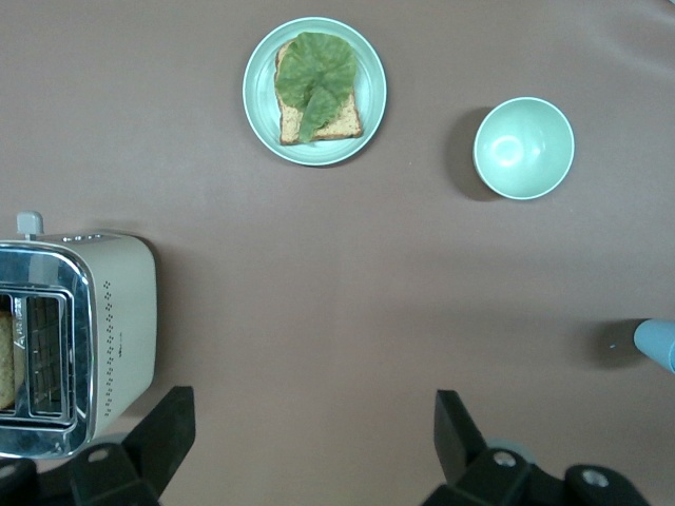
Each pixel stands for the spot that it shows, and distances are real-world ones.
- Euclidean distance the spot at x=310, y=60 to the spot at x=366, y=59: 7.9cm
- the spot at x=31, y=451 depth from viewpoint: 46.4cm
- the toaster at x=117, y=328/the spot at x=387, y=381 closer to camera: The toaster at x=117, y=328
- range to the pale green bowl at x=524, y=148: 58.6cm
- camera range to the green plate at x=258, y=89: 57.1cm
